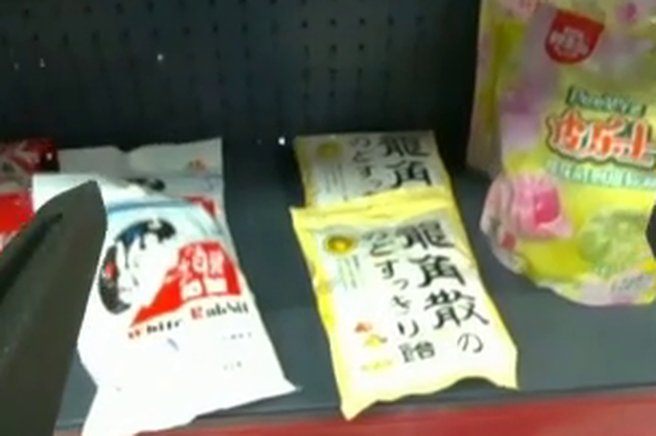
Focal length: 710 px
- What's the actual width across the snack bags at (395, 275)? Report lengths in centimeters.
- I'd put it at 11.3 centimeters.
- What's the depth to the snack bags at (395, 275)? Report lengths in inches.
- The depth is 19.1 inches.
